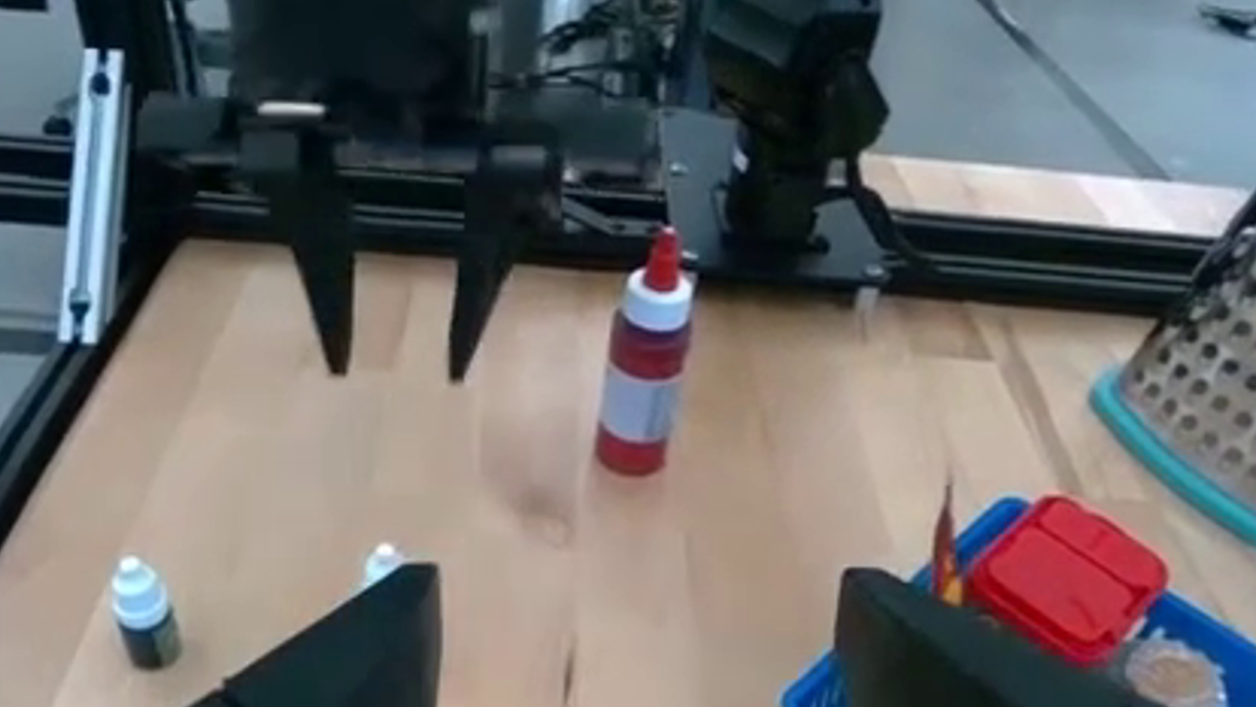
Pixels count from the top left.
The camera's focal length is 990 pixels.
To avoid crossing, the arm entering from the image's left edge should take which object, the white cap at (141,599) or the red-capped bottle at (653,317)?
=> The white cap
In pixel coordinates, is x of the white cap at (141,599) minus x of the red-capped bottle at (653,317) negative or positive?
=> Negative
